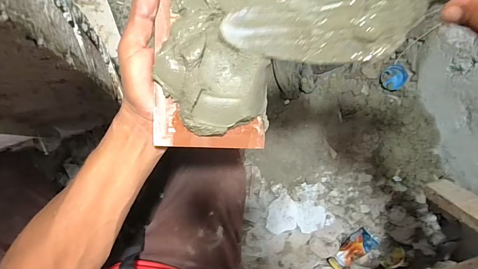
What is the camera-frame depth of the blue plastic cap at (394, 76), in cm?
75.5
